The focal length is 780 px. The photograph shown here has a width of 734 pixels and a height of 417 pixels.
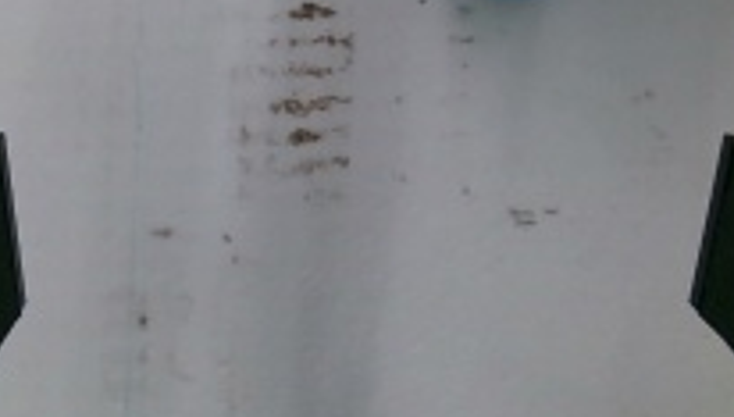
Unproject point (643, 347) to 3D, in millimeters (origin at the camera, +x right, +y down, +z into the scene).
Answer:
(91, 46, 274)

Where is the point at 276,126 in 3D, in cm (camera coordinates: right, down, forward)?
(-3.3, -2.9, 27.3)

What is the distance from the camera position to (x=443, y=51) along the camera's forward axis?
0.28 metres

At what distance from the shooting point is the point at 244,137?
0.896ft

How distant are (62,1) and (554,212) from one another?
193mm

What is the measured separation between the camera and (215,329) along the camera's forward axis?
27.2 cm

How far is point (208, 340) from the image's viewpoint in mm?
272

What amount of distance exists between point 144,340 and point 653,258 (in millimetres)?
178

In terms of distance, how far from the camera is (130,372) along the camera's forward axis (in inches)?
10.67

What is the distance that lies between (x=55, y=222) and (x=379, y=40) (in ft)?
0.44

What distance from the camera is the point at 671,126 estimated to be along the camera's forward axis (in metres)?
0.28

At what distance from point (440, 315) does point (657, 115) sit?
0.333ft

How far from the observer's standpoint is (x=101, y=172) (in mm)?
272

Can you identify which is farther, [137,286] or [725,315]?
[137,286]

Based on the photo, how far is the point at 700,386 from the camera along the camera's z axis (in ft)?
0.90

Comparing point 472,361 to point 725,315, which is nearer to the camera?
point 725,315

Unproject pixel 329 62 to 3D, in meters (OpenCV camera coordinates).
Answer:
(-0.014, -0.052, 0.274)

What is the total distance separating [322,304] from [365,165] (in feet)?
0.17

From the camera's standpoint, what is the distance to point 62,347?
27.1 centimetres
